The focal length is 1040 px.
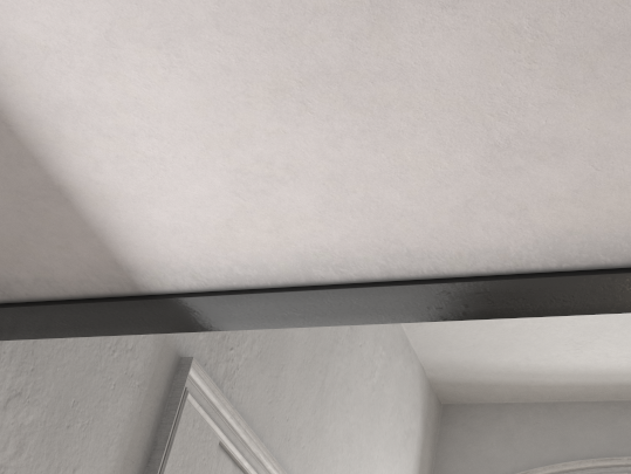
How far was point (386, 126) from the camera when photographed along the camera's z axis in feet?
6.41

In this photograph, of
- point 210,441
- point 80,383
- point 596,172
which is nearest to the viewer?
point 596,172

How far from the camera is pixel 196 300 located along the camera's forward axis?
254cm

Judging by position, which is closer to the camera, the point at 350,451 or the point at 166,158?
the point at 166,158

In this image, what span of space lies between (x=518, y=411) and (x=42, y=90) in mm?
5046

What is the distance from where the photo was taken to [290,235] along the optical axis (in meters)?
2.29

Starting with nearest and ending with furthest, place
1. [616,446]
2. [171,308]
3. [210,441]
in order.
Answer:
[171,308]
[210,441]
[616,446]

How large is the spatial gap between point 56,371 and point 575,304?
1.61 meters

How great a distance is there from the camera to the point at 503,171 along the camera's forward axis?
1986 millimetres

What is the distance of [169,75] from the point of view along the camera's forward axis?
1961 millimetres

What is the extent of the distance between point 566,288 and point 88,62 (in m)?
1.09

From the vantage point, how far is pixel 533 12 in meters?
1.67

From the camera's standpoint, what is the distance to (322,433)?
4929 millimetres

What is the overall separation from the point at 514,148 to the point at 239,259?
75cm

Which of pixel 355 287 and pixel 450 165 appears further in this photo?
pixel 355 287

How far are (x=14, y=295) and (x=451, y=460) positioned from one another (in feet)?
14.2

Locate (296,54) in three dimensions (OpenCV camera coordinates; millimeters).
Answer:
(-33, -325, 1853)

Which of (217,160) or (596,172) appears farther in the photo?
(217,160)

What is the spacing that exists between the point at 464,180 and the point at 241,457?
2.39 metres

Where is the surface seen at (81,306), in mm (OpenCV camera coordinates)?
(-585, 173, 2665)

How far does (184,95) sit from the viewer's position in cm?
200

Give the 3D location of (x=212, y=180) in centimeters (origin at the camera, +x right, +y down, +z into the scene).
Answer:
(-21, -12, 219)

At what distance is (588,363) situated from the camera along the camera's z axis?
6090 mm
